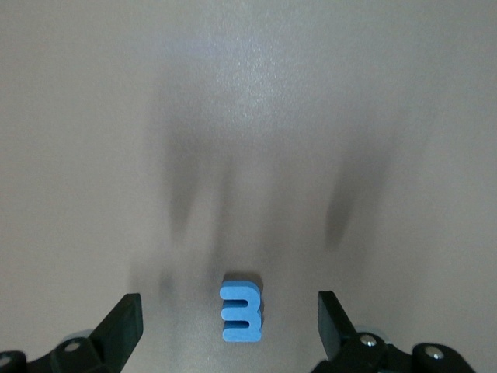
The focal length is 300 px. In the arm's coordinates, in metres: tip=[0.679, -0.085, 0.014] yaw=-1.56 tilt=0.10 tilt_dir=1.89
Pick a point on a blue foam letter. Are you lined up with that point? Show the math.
Blue foam letter: pixel (241, 314)
Spot straight below the gripper: (233, 286)
Error right in the image ≈ 0.004 m
Error up in the image ≈ -0.018 m
Image right, in the arm's axes = (cos(yaw), sin(yaw)) = (cos(-1.56), sin(-1.56)) = (0.011, -1.000)
Image up, in the arm's axes = (-sin(yaw), cos(yaw)) = (1.000, 0.011)
Move = error right × image right + error up × image up = 0.004 × (0.011, -1.000) + (-0.018) × (1.000, 0.011) = (-0.018, -0.004) m
New position = tip + move = (0.679, -0.085) + (-0.018, -0.004) = (0.661, -0.089) m
Distance to move = √((-0.018)² + (-0.004)²) = 0.018 m
Lined up (within 0.02 m)? 0.018 < 0.02, so yes
